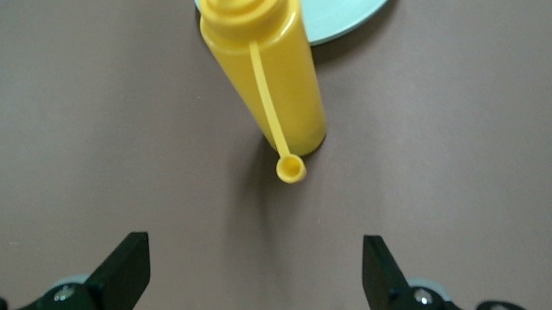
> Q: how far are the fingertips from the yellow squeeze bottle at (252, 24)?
9.6 cm
